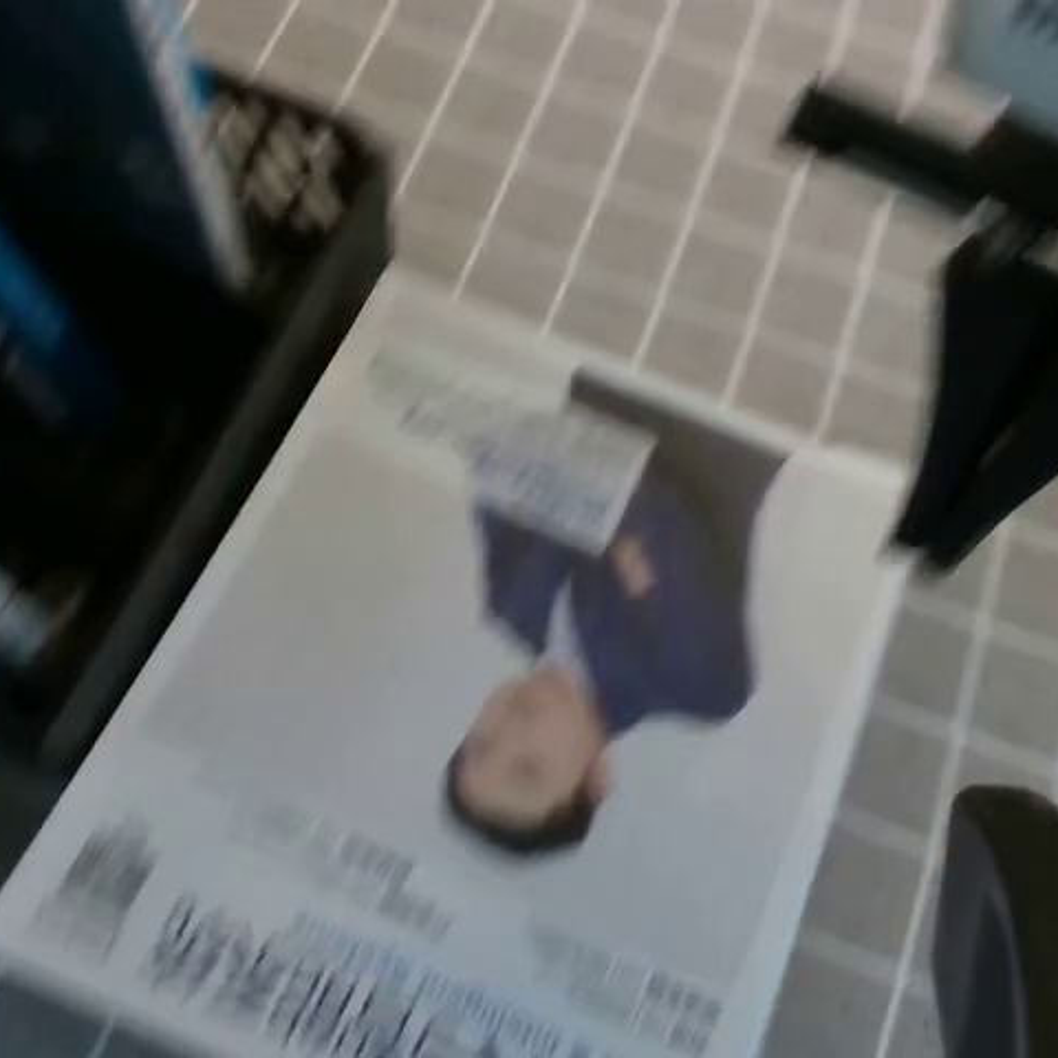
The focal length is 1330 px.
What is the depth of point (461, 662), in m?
0.457
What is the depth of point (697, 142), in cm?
61.3
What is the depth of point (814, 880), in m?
0.477
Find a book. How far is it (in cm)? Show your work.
Location: (470, 770)
Edges: (176, 615), (815, 870)
Span in the image = sqrt((815 - 176)^2 + (870 - 615)^2) = 688 px
Actual span: about 23.0 cm
Depth = focal length * actual span / span in the image = 1330 * 23.0 / 688 = 44.5 cm
